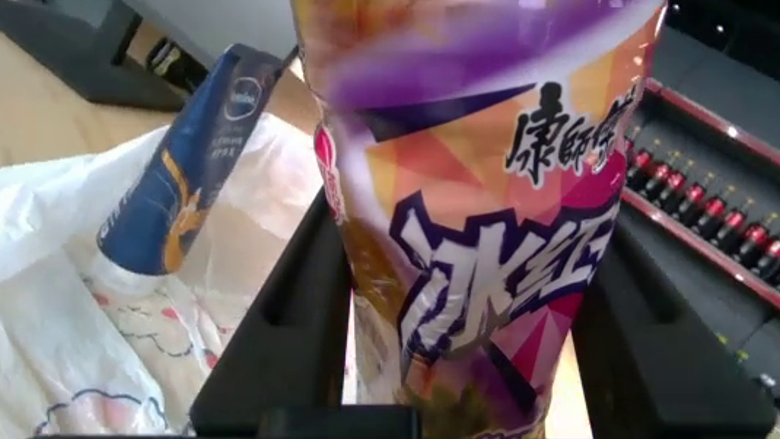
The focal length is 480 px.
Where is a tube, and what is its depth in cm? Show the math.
Pixel: (196, 171)
Edges: (128, 271), (248, 47)
Size in pixels = sqrt((248 - 128)^2 + (271 - 47)^2) = 254 px
Physical size: about 16.7 cm
Distance from the camera = focal length * physical size / size in pixels = 480 * 16.7 / 254 = 31.6 cm
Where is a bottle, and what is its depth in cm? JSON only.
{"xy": [480, 185], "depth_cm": 6.8}
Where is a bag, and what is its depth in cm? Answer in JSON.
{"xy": [43, 302], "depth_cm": 27.7}
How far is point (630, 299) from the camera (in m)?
0.08
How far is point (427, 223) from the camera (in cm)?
7.2
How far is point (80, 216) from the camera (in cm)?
31.0
